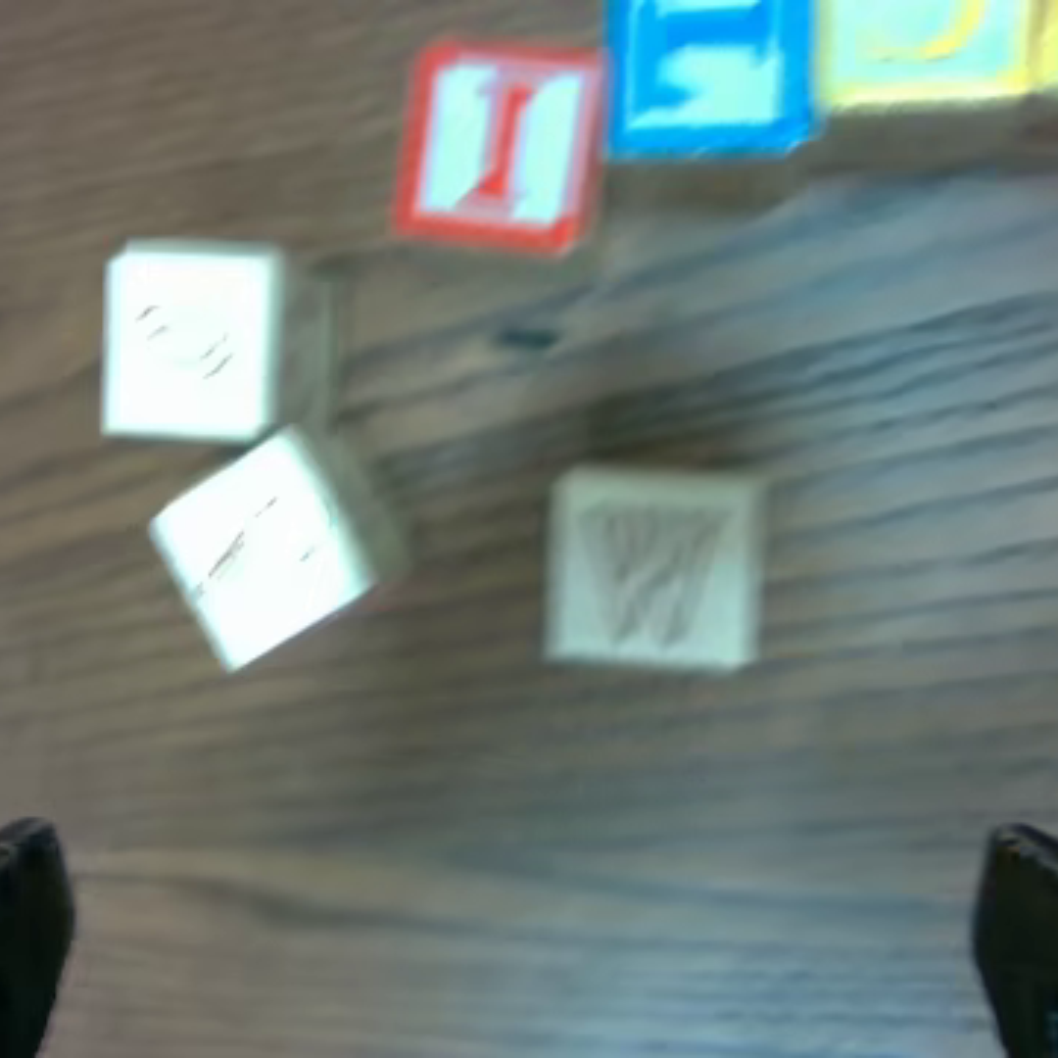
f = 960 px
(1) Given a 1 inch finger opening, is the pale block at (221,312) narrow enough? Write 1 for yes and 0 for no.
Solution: 0
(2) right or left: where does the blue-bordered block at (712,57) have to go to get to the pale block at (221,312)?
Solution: left
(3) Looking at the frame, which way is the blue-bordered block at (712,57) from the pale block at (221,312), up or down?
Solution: up
